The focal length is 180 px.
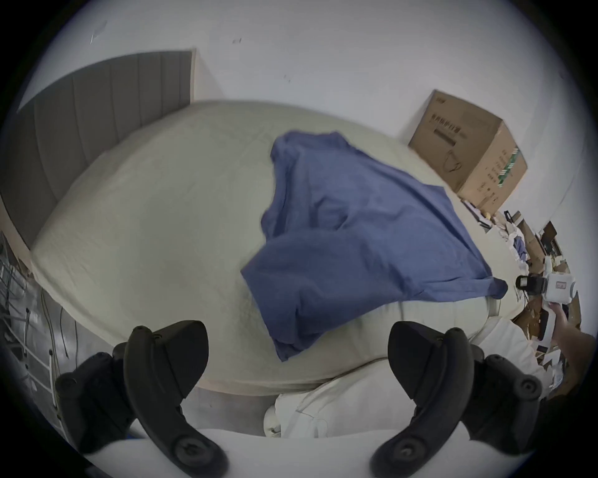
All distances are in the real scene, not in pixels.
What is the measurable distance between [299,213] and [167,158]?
0.324 m

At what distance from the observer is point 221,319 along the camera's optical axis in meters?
0.152

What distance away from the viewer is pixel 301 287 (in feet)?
0.608

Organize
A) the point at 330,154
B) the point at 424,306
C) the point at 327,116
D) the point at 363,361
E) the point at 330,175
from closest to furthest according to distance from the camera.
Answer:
the point at 363,361 < the point at 424,306 < the point at 330,175 < the point at 330,154 < the point at 327,116

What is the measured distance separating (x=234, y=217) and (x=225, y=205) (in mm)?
27

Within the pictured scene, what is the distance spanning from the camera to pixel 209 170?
0.287 meters

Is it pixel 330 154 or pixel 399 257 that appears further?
pixel 330 154

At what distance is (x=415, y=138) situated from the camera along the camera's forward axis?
930 mm

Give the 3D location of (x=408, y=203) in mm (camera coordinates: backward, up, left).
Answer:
(-364, 87, -259)

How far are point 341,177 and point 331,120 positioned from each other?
23.68 inches

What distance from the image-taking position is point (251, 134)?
1.385ft

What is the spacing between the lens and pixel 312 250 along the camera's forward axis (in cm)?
21.9

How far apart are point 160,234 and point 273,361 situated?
0.678 feet

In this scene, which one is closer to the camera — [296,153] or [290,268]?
[290,268]

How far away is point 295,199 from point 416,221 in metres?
0.261

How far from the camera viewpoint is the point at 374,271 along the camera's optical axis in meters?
0.223

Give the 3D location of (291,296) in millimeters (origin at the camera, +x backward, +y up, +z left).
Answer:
(-176, -59, 8)

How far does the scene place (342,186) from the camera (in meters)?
0.327

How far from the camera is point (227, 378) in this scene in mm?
119

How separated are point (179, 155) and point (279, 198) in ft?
0.875

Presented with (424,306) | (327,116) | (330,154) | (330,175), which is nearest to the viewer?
(424,306)

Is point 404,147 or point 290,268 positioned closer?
point 290,268

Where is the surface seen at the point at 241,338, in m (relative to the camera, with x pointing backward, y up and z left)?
(-0.146, -0.094, 0.055)
